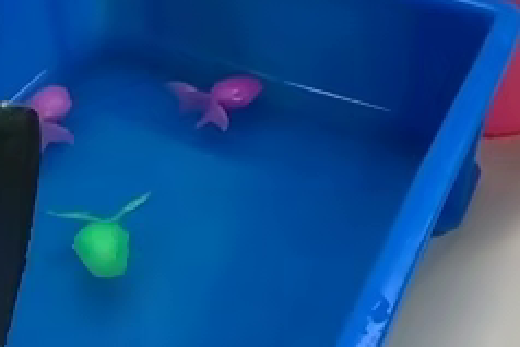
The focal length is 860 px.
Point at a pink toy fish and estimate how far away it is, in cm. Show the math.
Position in the image: (232, 92)
Endpoints: (179, 107), (251, 101)
Apparent span = √((251 − 179)² + (107 − 101)²) = 72 px
True span ≈ 3.1 cm
Distance = focal length × true span ÷ apparent span = 860 × 3.1 ÷ 72 = 37.0 cm
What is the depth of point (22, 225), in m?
0.09
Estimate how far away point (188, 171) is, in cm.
33.1
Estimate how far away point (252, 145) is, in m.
0.34
